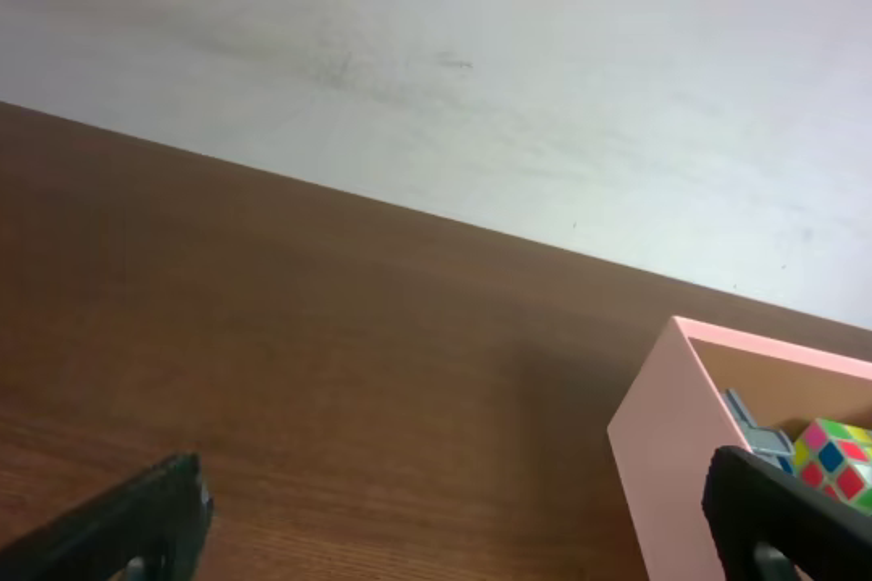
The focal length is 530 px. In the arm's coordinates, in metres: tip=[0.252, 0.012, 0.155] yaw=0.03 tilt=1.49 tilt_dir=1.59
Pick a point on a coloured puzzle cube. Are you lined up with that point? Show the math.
Coloured puzzle cube: pixel (853, 462)
Spot straight below the gripper: below the image
Offset right in the image ≈ 0.278 m
Offset up in the image ≈ 0.159 m
Image right, in the arm's axes = (cos(yaw), sin(yaw)) = (cos(0.03), sin(0.03)) = (1.000, 0.030)
Image up, in the arm's axes = (-sin(yaw), cos(yaw)) = (-0.030, 1.000)
Move = offset right · image right + offset up · image up = 0.278 · (1.000, 0.030) + 0.159 · (-0.030, 1.000) = (0.273, 0.167) m
Target = tip + move = (0.252, 0.012) + (0.273, 0.167) = (0.525, 0.179) m
Distance to move = √(0.273² + 0.167²) = 0.320 m
Lined up (within 0.02 m)? 0.320 ≥ 0.02, so no
